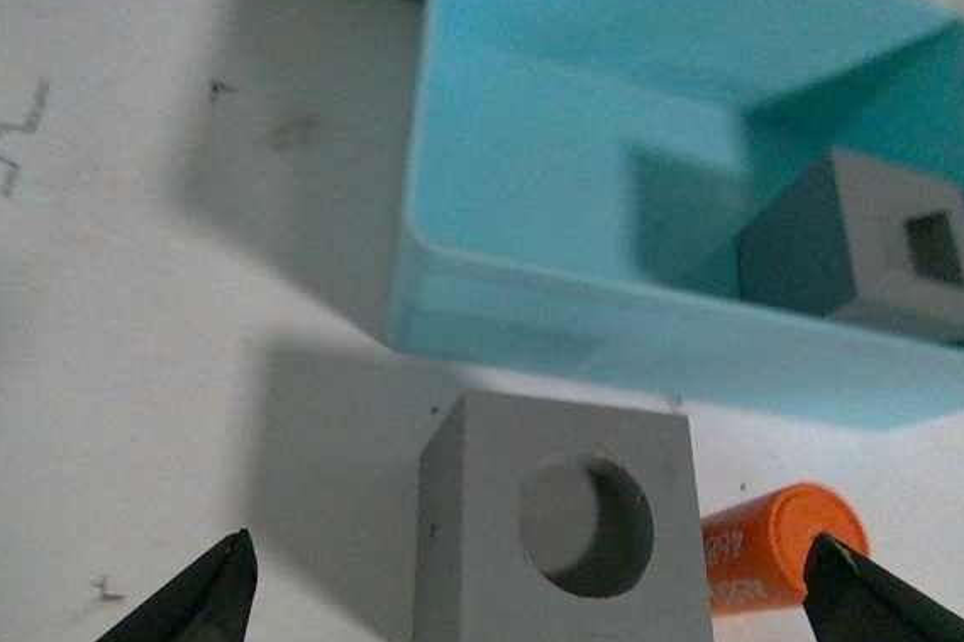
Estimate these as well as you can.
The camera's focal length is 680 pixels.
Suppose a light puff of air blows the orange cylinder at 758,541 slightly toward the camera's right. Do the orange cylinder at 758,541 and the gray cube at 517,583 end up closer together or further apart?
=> Further apart.
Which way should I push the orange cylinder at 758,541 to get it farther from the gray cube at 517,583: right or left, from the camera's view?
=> Right.
